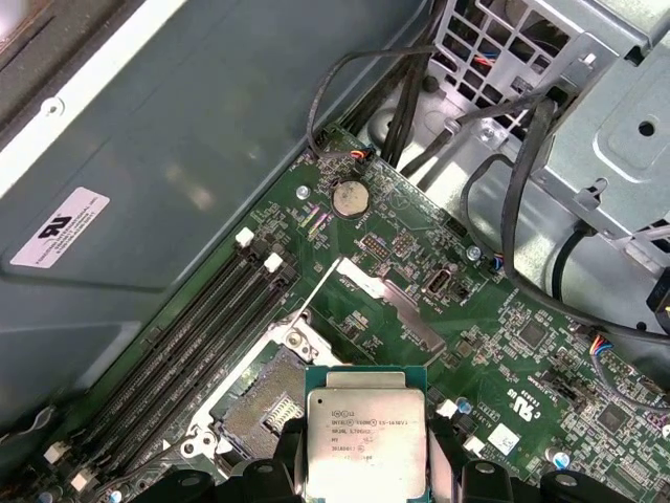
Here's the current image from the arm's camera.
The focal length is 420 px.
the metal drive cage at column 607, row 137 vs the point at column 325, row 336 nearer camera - The metal drive cage at column 607, row 137.
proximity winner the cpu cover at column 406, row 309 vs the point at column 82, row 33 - The point at column 82, row 33.
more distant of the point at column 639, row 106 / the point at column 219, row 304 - The point at column 219, row 304.
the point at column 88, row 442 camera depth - 22.3 centimetres.
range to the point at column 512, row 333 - 22.3 centimetres.
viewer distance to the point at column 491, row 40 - 19.4 centimetres.
